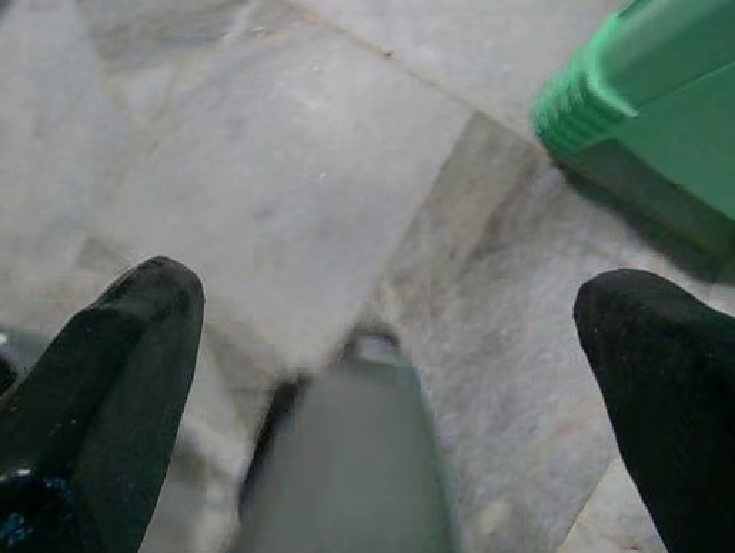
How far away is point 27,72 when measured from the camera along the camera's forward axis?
2.085 feet

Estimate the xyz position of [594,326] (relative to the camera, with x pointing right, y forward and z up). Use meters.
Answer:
(0.039, 0.101, -0.008)

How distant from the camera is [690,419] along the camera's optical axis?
7.4 centimetres

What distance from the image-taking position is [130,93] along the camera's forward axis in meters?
0.630

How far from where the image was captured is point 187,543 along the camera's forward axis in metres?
0.638

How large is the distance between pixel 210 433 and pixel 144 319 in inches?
23.59

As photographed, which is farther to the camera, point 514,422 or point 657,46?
point 514,422

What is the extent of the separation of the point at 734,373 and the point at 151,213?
63.5 centimetres

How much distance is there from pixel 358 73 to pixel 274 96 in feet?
0.315

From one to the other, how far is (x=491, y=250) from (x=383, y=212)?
12.3 centimetres

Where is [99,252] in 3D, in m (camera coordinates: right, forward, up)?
(-0.300, 0.635, 0.027)

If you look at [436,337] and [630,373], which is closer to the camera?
[630,373]

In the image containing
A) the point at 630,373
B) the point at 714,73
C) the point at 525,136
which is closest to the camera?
the point at 630,373

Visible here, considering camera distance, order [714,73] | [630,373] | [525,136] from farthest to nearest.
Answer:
[525,136]
[714,73]
[630,373]

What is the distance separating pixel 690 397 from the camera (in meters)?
0.073

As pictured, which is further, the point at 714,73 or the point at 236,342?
the point at 236,342

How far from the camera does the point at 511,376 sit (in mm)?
627

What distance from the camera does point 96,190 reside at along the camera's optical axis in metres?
0.633

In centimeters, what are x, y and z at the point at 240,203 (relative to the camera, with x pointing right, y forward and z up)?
(-13.9, 62.8, 8.0)

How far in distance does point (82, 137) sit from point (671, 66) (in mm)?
580

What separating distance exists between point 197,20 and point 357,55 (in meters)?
0.184

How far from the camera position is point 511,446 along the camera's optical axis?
0.629 metres

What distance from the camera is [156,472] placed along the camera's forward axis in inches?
3.32
